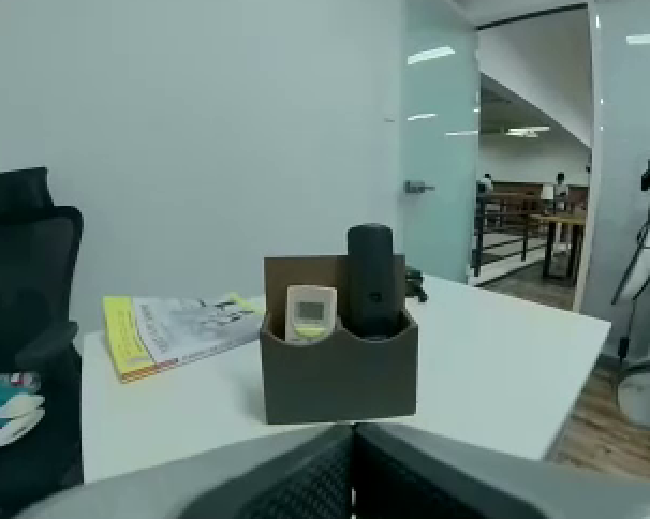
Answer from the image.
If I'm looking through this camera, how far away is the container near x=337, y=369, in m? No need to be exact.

0.31 meters.

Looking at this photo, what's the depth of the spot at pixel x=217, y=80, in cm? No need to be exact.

121 centimeters.

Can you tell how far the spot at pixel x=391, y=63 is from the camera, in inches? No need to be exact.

68 inches.

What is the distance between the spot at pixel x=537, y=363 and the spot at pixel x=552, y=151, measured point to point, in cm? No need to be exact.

432 centimeters.

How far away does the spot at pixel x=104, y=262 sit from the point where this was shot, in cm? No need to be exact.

108 centimeters.

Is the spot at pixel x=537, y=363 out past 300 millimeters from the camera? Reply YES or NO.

YES.

